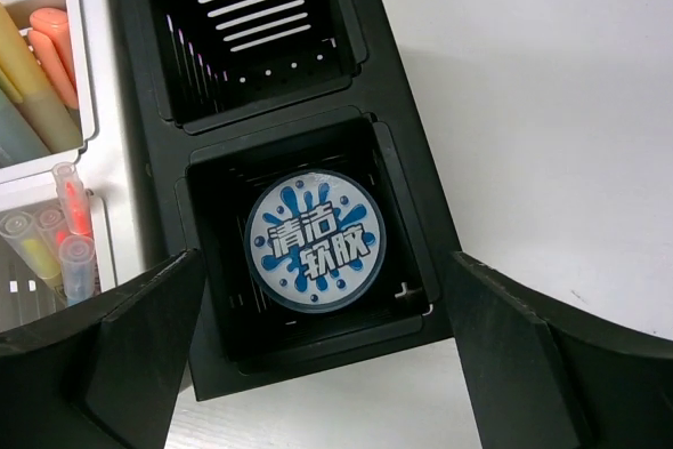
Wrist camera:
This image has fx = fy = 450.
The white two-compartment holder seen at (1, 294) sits 16 cm from the gripper's fingertips.
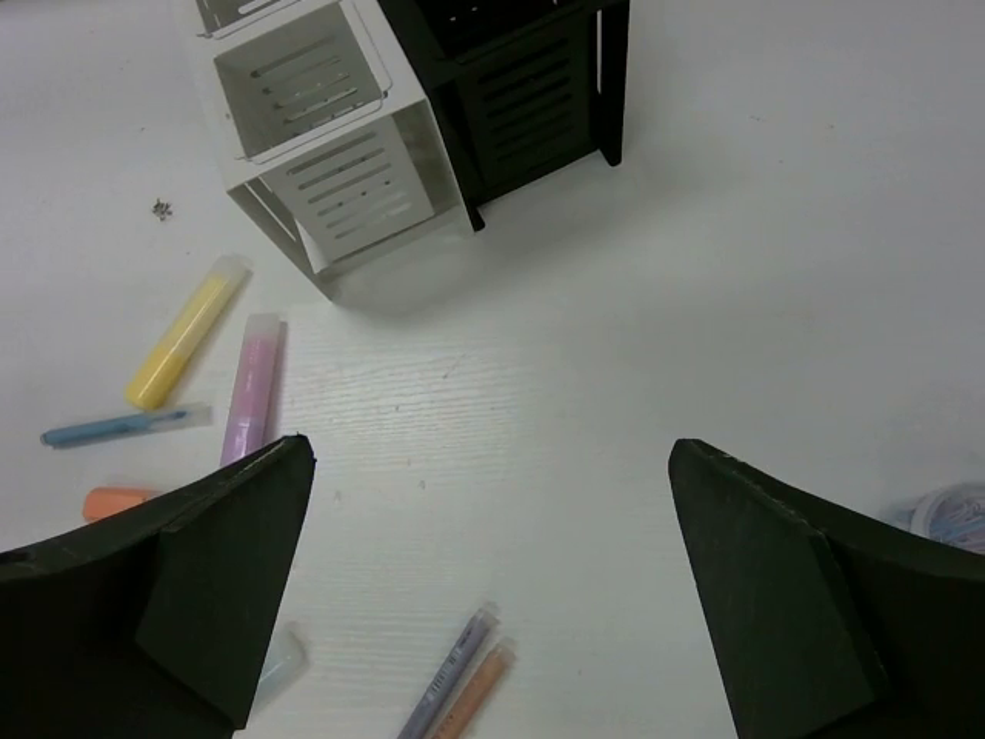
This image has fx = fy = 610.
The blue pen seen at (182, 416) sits 32 cm from the gripper's fingertips.
